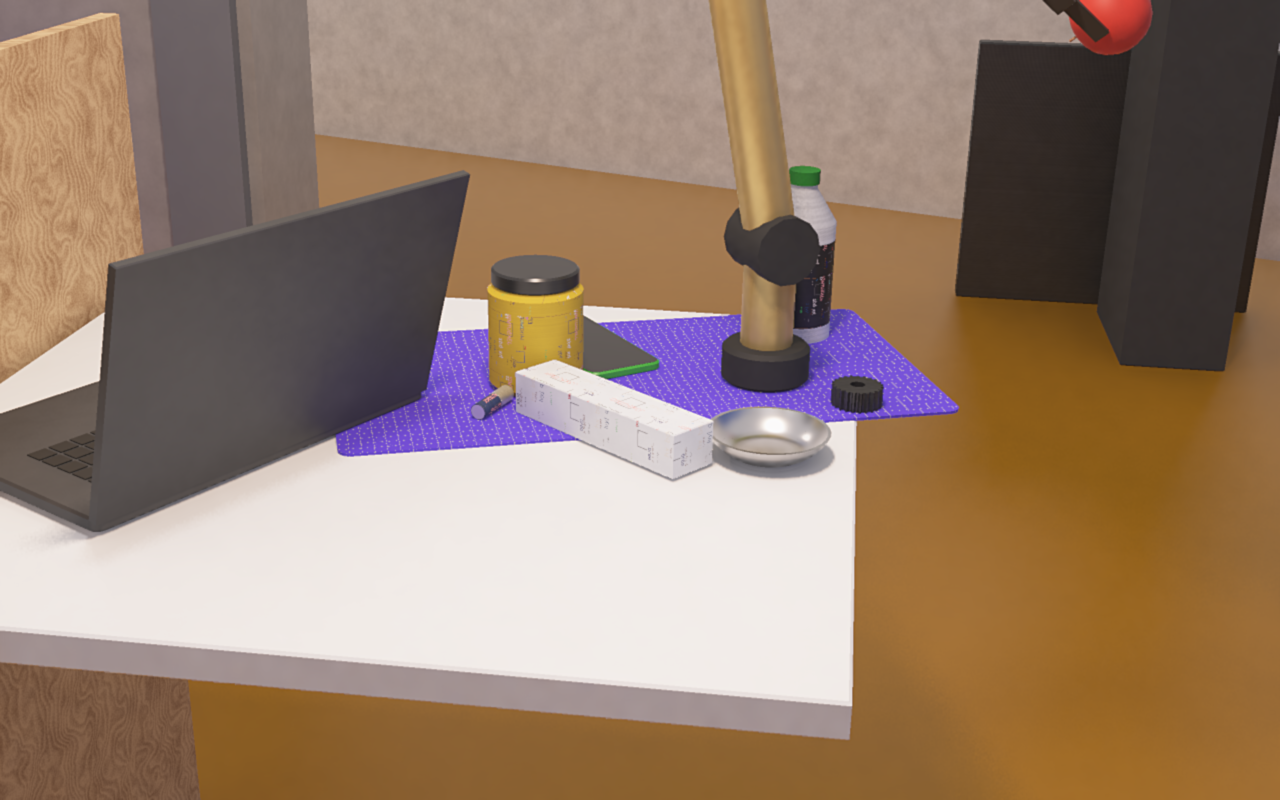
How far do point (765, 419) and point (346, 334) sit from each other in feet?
1.146

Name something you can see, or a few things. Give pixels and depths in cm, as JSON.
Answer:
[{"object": "bowl", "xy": [769, 435], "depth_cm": 128.3}, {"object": "box", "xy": [615, 418], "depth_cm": 123.5}]

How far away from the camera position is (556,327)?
133.3 cm

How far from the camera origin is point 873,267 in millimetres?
4124

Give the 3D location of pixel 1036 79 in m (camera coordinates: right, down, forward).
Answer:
(0.940, -0.760, 3.679)

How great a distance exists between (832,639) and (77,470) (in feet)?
1.920

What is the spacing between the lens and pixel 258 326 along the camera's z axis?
1.129 metres

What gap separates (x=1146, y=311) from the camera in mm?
3398

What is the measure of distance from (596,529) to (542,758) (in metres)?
0.977

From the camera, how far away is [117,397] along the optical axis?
3.440 feet

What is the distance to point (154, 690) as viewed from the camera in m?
1.769

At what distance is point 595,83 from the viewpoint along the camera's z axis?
4.984 meters

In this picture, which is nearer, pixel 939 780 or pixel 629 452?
pixel 629 452

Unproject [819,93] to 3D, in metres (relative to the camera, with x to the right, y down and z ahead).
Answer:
(0.540, -0.922, 4.668)

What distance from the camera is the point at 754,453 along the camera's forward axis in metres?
1.205

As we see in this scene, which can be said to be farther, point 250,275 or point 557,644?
point 250,275

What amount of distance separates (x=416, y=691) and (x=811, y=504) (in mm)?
358

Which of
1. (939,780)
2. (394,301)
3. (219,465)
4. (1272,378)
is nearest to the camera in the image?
(219,465)
